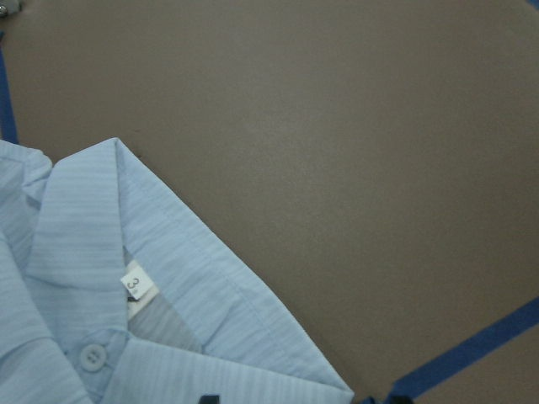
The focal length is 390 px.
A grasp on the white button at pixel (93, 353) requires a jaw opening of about 1.3 cm.
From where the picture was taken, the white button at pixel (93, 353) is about 18.4 cm away.
